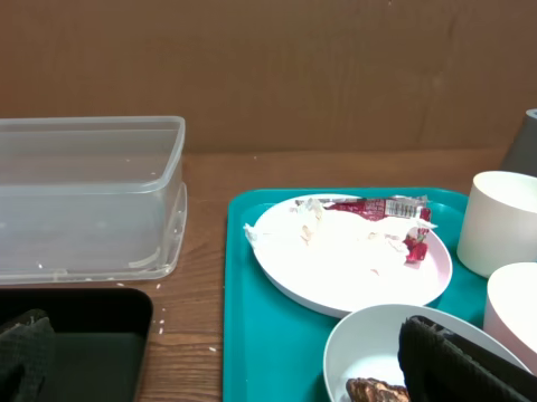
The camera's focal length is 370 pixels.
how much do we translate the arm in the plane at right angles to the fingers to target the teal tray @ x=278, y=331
right by 41 millimeters; down by 152 millimeters
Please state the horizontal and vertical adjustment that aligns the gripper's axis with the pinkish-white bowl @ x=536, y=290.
right by 241 millimeters; down by 114 millimeters
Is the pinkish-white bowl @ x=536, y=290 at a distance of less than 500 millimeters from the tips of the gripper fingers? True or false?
true
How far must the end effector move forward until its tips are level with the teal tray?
148 millimeters
